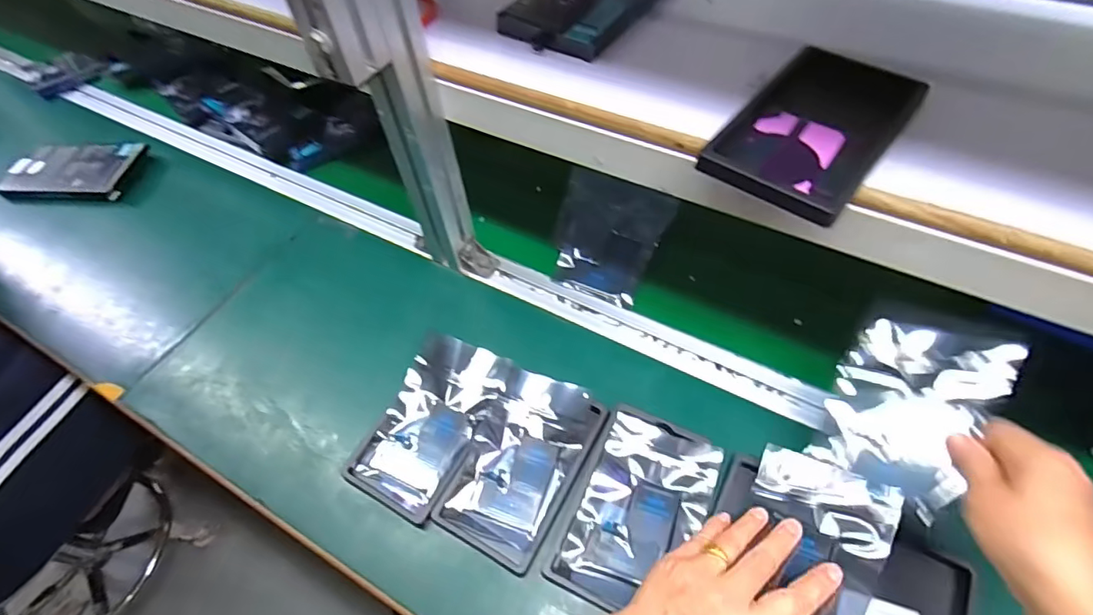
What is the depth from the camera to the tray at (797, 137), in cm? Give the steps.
Edges: (695, 166), (929, 87)
Actual span parallel to the image plane: about 16.8 cm
Apparent span = sqrt((929 - 695)^2 + (166 - 87)^2) = 247 px
Focal length: about 520 px
Distance from the camera = focal length * actual span / apparent span = 520 * 16.8 / 247 = 35.4 cm
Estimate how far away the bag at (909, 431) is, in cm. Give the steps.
Edges: (1016, 341), (927, 525)
Actual span parallel to the image plane: about 15.3 cm
Apparent span = sqrt((1016 - 927)^2 + (525 - 341)^2) = 204 px
Distance from the camera = focal length * actual span / apparent span = 520 * 15.3 / 204 = 39.0 cm
